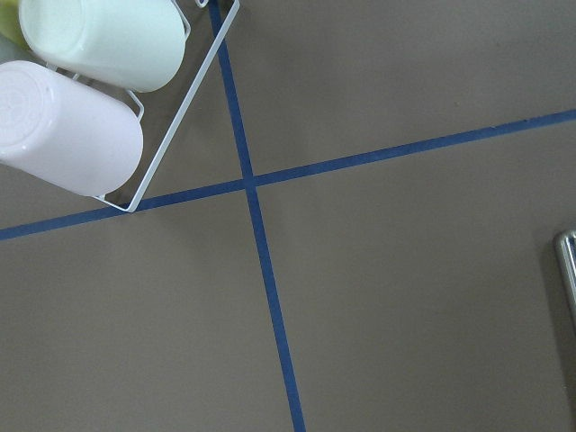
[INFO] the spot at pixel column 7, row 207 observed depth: 388 mm
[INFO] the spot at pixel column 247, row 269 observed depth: 383 mm
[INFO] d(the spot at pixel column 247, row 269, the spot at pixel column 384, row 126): 185 mm
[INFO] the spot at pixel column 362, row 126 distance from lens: 392 mm
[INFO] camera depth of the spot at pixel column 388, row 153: 390 mm
